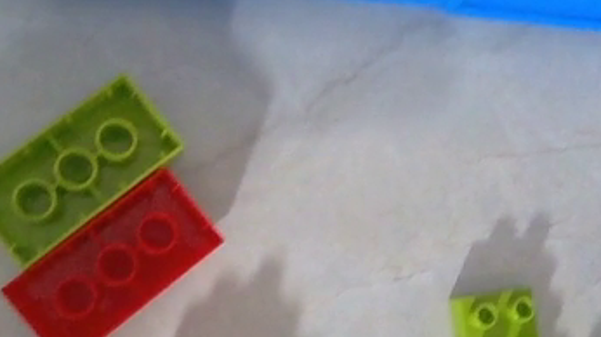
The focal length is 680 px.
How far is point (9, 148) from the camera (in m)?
0.233
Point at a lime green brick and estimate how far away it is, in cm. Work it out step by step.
Position in the image: (72, 171)
Endpoints: (44, 130), (102, 208)
Span in pixels = √((102 − 44)² + (208 − 130)²) = 97 px
True span ≈ 3.1 cm
Distance from the camera = focal length × true span ÷ span in pixels = 680 × 3.1 ÷ 97 = 21.7 cm
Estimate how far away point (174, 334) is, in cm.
24.1
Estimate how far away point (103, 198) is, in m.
0.221
